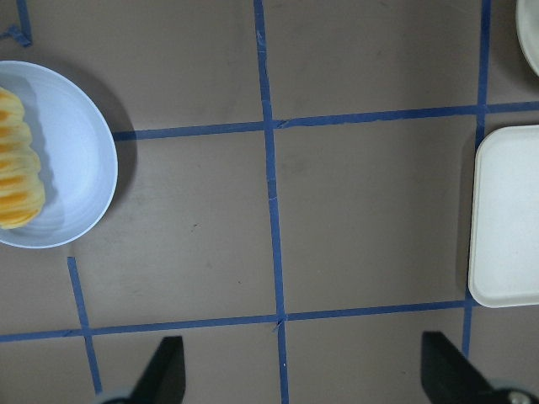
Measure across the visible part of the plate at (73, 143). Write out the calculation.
Actual span ≈ 18.5 cm
Opposite edges: (58, 74), (58, 245)
Span in the image = 245 - 74 = 171 px
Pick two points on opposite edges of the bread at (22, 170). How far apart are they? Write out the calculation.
Actual span ≈ 12.9 cm
Opposite edges: (22, 104), (22, 225)
Span in the image = 225 - 104 = 121 px
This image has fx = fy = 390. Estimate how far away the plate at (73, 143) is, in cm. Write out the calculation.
Depth = focal length · actual span / span in the image = 390 · 18.5 / 171 = 42.2 cm
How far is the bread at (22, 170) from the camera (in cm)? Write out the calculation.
Depth = focal length · actual span / span in the image = 390 · 12.9 / 121 = 41.6 cm
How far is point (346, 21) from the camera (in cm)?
40.6
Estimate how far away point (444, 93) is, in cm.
42.6
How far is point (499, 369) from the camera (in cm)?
51.6
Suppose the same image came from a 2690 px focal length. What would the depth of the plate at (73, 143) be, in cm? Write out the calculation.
Depth = focal length · actual span / span in the image = 2690 · 18.5 / 171 = 291.0 cm
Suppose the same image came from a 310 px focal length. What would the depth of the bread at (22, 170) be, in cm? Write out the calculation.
Depth = focal length · actual span / span in the image = 310 · 12.9 / 121 = 33.0 cm
